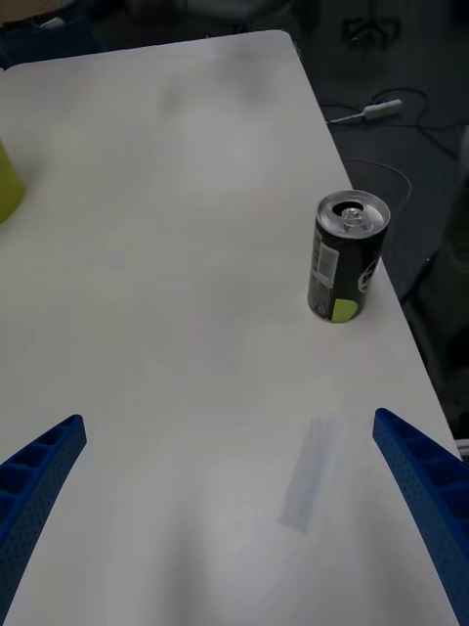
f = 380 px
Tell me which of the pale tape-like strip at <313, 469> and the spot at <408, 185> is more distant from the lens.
The spot at <408, 185>.
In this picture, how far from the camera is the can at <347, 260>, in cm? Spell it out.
Twenty-eight centimetres.
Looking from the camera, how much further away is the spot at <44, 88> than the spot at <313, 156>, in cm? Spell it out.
Twenty-two centimetres.
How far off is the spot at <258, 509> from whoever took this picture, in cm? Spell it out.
Twenty-six centimetres.
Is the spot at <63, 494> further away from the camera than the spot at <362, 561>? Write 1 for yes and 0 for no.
1
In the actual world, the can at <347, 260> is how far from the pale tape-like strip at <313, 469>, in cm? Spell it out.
Fifteen centimetres.
